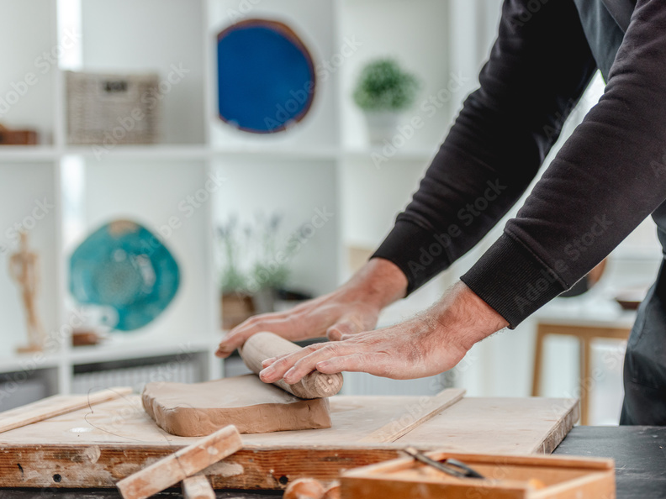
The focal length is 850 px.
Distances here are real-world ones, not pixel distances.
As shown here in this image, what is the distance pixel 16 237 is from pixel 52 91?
0.42 meters

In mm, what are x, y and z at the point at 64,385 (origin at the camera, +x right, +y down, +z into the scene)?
(-744, 377, 2381)

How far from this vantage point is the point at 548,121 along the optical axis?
122cm

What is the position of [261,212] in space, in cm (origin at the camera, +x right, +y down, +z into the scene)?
(-25, -13, 297)

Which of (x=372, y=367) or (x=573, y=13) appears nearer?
(x=372, y=367)

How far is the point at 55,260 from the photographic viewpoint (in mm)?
2400

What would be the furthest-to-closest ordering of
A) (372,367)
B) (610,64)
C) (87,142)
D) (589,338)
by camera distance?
(589,338), (87,142), (610,64), (372,367)

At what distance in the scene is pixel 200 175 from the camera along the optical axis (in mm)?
2602

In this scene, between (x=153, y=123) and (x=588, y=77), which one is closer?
(x=588, y=77)

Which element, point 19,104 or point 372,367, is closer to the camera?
point 372,367

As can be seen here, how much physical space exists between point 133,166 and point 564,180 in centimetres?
206

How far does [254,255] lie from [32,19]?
1.11 m

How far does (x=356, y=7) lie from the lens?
3306 millimetres

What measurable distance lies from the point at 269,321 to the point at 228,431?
0.42 m

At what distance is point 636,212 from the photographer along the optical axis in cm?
80

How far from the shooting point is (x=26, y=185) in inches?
95.3

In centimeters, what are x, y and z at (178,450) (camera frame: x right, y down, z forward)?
(-15, 19, 83)

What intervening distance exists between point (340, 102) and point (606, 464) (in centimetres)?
230

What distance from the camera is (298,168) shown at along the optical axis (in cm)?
291

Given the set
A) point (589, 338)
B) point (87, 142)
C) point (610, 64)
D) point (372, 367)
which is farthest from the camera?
point (589, 338)

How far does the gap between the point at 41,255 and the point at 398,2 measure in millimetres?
1673

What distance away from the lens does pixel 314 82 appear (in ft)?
9.37

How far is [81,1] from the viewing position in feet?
8.85
